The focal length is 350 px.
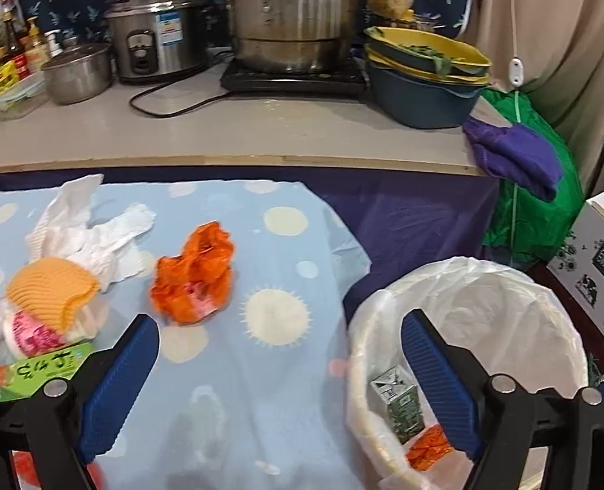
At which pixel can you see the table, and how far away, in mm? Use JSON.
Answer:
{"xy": [220, 360], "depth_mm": 290}

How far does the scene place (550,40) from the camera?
624mm

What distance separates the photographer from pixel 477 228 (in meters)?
0.702

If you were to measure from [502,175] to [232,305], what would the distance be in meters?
0.436

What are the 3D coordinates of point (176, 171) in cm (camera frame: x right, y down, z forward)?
(-18.2, -10.6, 47.5)

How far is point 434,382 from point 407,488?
17.9cm

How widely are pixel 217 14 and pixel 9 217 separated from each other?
2.574ft

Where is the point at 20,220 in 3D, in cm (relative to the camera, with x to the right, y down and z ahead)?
(-41.5, -2.8, 38.9)

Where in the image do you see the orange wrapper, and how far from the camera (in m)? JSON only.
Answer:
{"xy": [195, 280], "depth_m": 0.304}

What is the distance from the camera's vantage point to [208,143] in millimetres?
488

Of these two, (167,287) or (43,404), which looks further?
(167,287)

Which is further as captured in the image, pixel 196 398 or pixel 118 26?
pixel 118 26

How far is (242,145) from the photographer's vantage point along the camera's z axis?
488mm

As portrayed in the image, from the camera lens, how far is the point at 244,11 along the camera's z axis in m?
0.508

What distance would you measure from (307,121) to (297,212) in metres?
0.200

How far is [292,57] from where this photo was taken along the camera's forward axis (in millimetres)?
581

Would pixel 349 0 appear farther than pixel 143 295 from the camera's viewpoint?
Yes

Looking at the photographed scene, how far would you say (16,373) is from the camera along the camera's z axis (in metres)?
0.217

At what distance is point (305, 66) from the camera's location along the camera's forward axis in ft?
1.976
